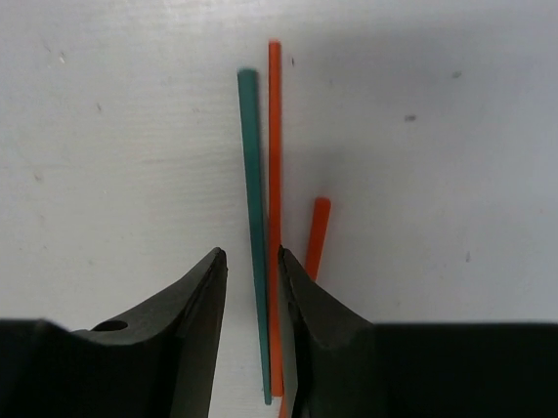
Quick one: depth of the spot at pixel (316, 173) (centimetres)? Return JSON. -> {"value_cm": 16.6}
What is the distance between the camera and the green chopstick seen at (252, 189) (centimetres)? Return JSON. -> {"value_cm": 16.9}
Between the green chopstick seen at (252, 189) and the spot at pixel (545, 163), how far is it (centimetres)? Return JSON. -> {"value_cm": 12.3}
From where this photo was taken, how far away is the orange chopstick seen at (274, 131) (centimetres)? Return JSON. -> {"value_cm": 15.8}
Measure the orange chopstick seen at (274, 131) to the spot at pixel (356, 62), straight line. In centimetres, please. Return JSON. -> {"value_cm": 4.1}
